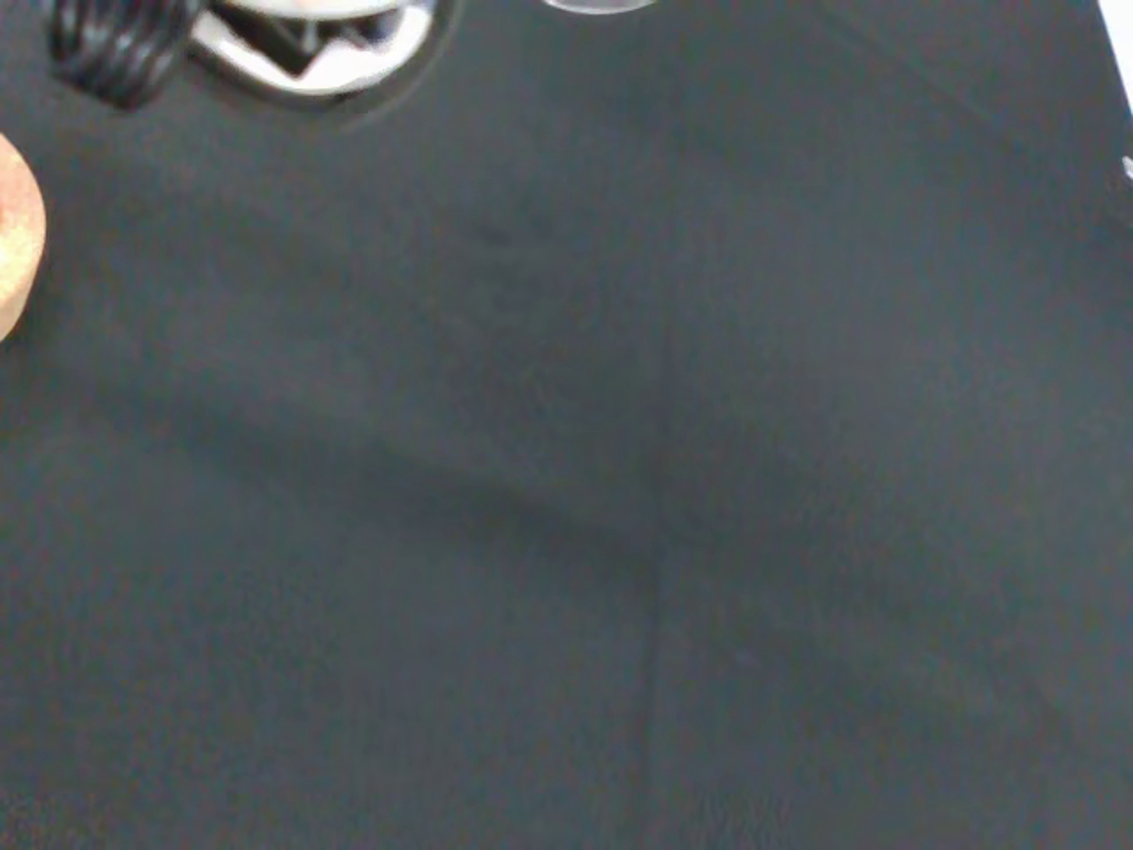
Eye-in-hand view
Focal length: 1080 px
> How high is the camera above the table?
0.309 m.
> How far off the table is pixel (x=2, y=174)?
0.034 m.
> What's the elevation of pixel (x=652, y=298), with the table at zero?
0.000 m.
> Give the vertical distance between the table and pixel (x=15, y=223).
0.034 m.
